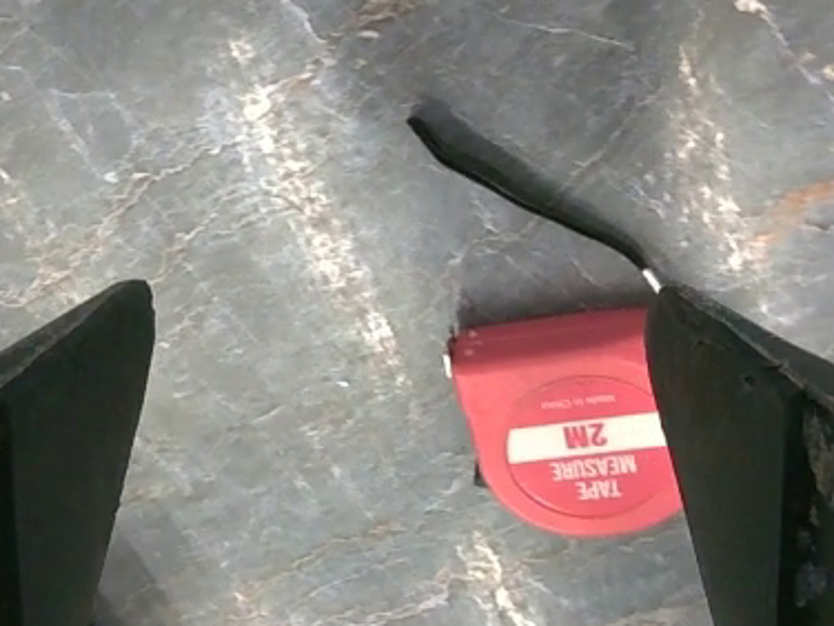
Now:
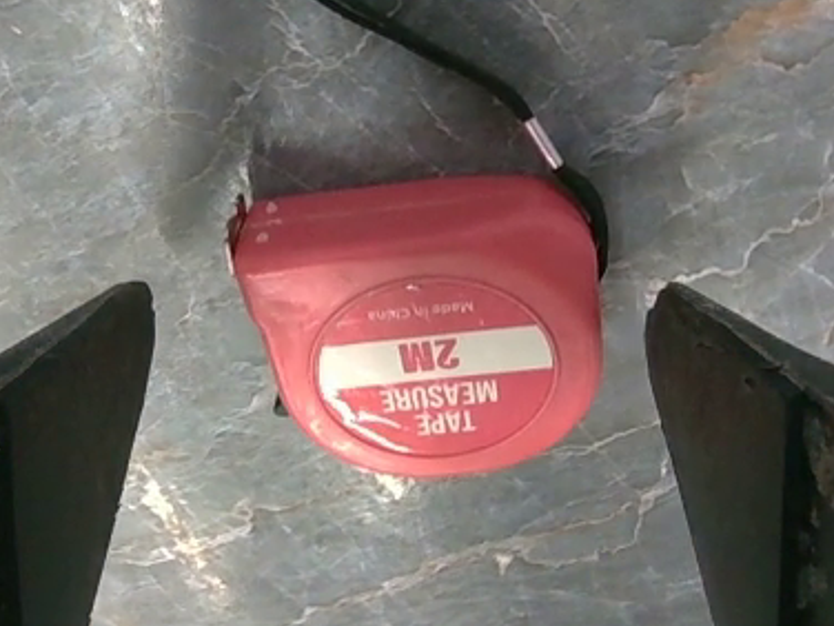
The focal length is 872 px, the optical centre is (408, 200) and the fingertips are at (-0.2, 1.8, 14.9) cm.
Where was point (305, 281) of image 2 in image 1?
[497, 382]
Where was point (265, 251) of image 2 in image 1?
[471, 361]
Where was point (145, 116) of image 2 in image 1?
[389, 274]
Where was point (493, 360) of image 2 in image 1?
[631, 439]
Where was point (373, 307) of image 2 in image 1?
[545, 399]
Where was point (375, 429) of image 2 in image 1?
[547, 495]
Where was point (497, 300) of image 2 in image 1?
[631, 393]
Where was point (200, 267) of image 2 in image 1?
[420, 378]
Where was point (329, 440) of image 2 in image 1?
[513, 505]
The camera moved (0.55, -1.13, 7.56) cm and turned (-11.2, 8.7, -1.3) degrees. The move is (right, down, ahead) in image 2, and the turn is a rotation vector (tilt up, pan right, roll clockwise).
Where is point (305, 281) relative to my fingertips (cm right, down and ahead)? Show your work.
Same point in image 1: (497, 382)
Lens distortion: small
Corrected for the turn = (497, 382) rotated by (11.2, -8.7, 1.3) degrees = (361, 209)
Shift in y = 209 - 281 = -72 px
Pixels from centre = 209 - 200 = 9 px
Depth = (focal length × move down - pixels from centre × move ahead) / shift = (872 × (-1.13) - 9 × 7.56) / (-72) = (-985.36 - 68.04) / (-72) = -1053.4 / (-72) = 14.6 cm
Right of the camera = (x - centre x) × depth / focal length = (305 - 408) × 14.6 / 872 = -1.7 cm
Down from the camera = (y - centre y) × depth / focal length = (281 - 200) × 14.6 / 872 = 1.4 cm
From the fingertips = (right, down, depth) - fingertips = (-1.7, 1.4, 14.6) - (-0.2, 1.8, 14.9) = (-1.5, -0.4, -0.3) cm
Would closing now pinch that exact spot? yes
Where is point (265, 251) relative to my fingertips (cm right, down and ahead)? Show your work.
Same point in image 1: (471, 361)
Lens distortion: small
Corrected for the turn = (471, 361) rotated by (11.2, -8.7, 1.3) degrees = (336, 188)
Shift in x = 336 - 265 = 71 px
Pixels from centre = 336 - 408 = -72 px
Depth = (focal length × move right - pixels from centre × move ahead) / shift = (872 × 0.55 - (-72) × 7.56) / 71 = (479.6 - (-544.32)) / 71 = 1023.92 / 71 = 14.4 cm
Right of the camera = (x - centre x) × depth / focal length = (265 - 408) × 14.4 / 872 = -2.4 cm
Down from the camera = (y - centre y) × depth / focal length = (251 - 200) × 14.4 / 872 = 0.8 cm
From the fingertips = (right, down, depth) - fingertips = (-2.4, 0.8, 14.4) - (-0.2, 1.8, 14.9) = (-2.2, -1.0, -0.5) cm
Would closing now pinch that exact spot? maybe
